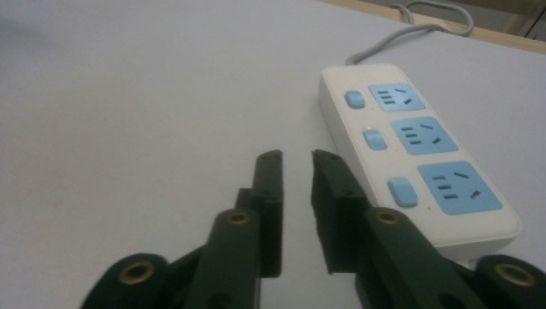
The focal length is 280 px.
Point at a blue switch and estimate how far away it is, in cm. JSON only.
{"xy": [402, 191], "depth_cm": 15.3}
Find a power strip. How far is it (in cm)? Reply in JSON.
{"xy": [417, 173], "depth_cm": 16.3}
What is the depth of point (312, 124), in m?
0.234
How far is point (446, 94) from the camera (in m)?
0.266
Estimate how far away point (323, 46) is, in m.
0.321
